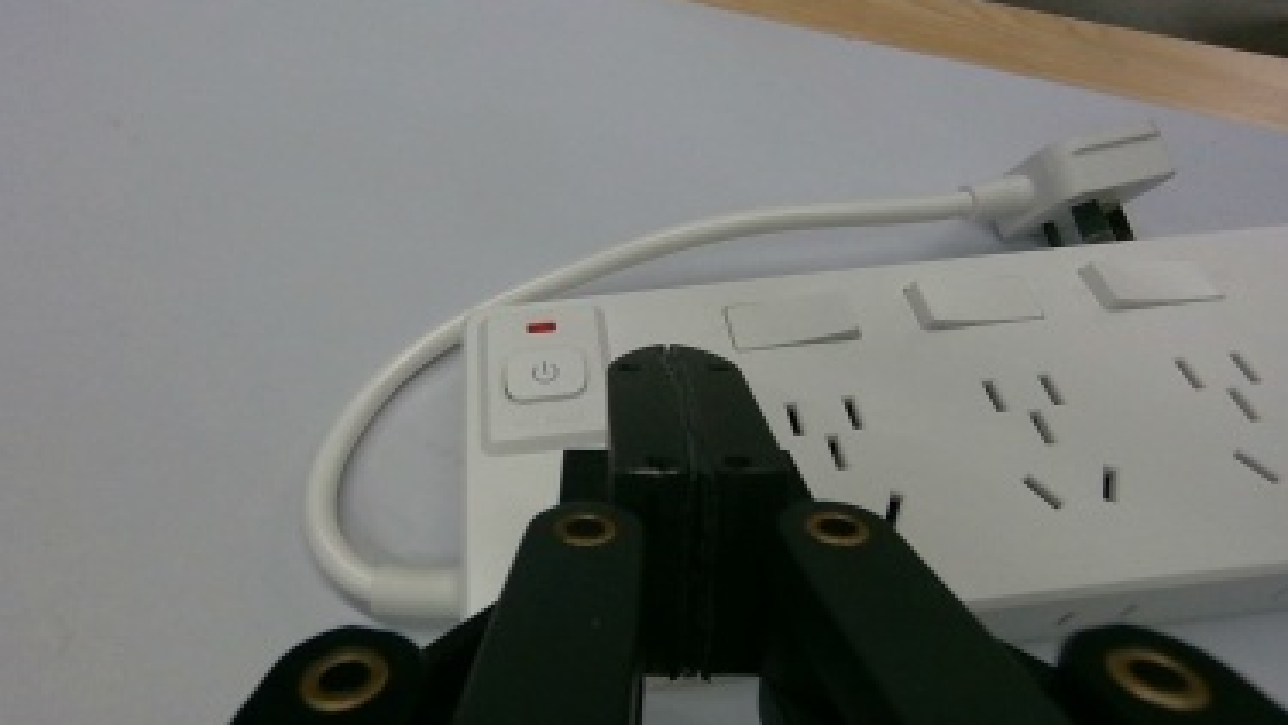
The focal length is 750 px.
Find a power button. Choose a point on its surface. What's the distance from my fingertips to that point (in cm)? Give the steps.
Where the fingertips would meet: at (662, 403), depth ≈ 11.2 cm
Power button: at (547, 376), depth ≈ 16.4 cm
Forward = object depth - fingertip depth = 16.4 - 11.2 = 5.2 cm
Right of the fingertips ≈ -2.1 cm
Down from the fingertips ≈ -0.3 cm
Distance = √(forward² + right² + down²) = √(5.2² + (-2.1)² + (-0.3)²) = 5.6 cm
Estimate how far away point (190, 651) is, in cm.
15.8
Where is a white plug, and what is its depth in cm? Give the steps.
Position in the image: (1097, 166)
Opposite edges: (1063, 141), (1080, 200)
Size in the image = √((1080 - 1063)² + (200 - 141)²) = 61 px
Real size ≈ 1.6 cm
Depth = focal length × real size / size in the image = 750 × 1.6 / 61 = 19.7 cm
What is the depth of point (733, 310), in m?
0.176
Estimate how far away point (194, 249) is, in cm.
23.7
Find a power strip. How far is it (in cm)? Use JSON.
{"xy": [1063, 403], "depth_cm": 15.8}
